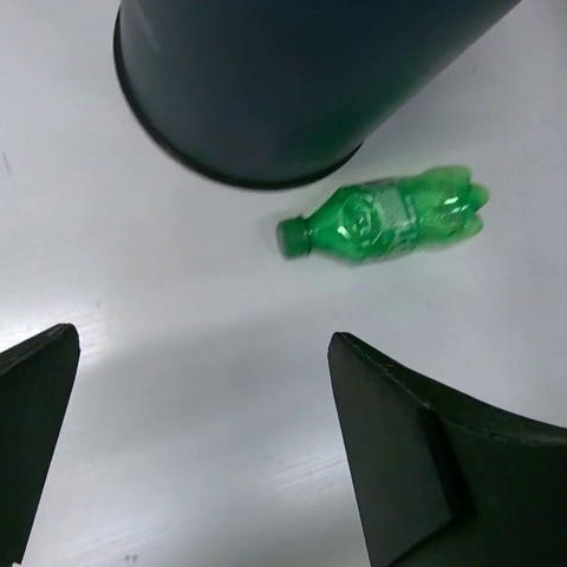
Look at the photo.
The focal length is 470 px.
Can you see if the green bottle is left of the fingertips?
no
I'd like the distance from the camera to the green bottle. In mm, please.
approximately 337mm
